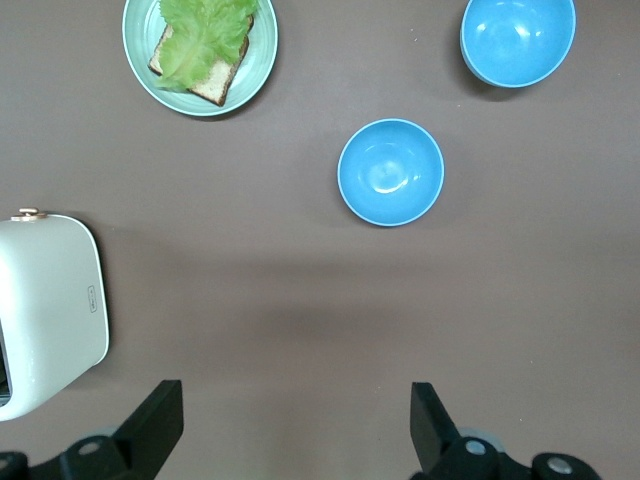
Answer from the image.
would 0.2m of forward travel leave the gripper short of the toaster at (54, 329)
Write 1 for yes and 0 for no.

1

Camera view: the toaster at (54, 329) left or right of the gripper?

Left

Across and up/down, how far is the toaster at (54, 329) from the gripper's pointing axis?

Left 0.310m; down 0.065m

